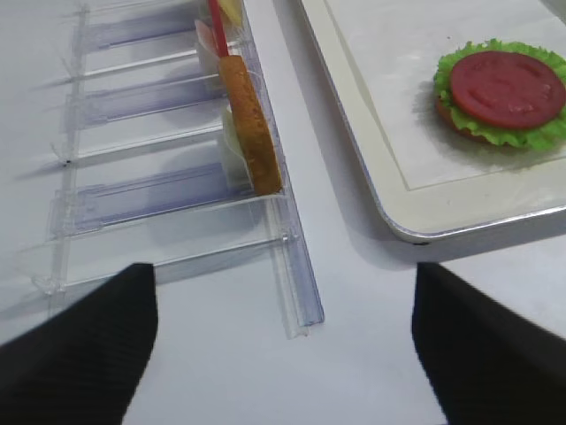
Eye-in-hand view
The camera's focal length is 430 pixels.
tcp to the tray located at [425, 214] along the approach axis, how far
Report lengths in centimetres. 18.2 centimetres
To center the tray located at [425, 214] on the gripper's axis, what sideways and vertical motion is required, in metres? right: 0.103 metres, then down: 0.059 metres
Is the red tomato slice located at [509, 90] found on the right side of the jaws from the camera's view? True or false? true
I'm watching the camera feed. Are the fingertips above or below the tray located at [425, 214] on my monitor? below
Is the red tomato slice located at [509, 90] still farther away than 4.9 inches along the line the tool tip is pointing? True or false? true
